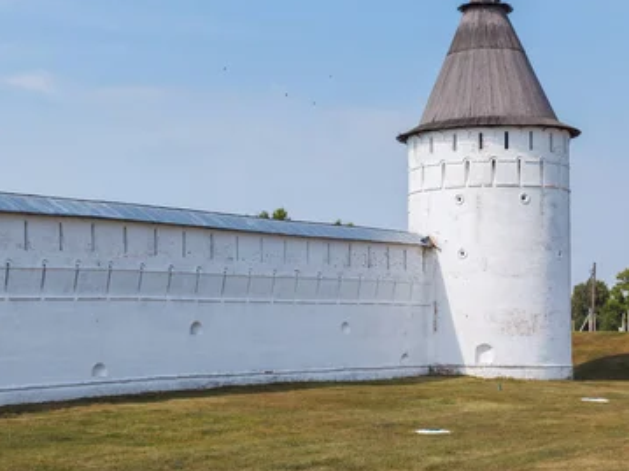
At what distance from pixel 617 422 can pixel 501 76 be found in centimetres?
1453

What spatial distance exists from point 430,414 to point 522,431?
3.09m

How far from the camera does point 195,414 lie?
19993mm

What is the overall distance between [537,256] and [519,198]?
1732 millimetres

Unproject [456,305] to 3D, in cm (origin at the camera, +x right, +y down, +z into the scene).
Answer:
(411, 203, 3225)

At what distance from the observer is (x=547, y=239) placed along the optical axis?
105 feet

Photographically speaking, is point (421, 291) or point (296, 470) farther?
point (421, 291)

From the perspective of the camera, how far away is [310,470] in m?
14.2

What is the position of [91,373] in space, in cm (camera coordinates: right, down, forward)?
(-443, 276, 2247)

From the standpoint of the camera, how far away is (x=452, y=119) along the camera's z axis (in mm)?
32163

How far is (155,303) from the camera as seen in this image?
24126 mm

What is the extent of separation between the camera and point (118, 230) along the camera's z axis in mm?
23331

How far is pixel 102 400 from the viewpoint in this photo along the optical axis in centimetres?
2203

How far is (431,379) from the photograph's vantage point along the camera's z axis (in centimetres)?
3096

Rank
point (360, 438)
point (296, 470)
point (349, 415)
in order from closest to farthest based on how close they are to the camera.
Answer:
point (296, 470)
point (360, 438)
point (349, 415)

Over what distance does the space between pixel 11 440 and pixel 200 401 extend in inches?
246

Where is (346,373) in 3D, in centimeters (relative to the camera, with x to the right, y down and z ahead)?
(83, 363, 2930)

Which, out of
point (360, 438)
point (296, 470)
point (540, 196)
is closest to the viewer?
point (296, 470)

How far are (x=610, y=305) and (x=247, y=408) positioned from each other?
187 feet

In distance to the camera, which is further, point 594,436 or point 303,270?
point 303,270

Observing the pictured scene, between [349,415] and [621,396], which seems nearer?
[349,415]

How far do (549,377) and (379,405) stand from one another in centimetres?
1057

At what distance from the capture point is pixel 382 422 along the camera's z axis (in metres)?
19.6
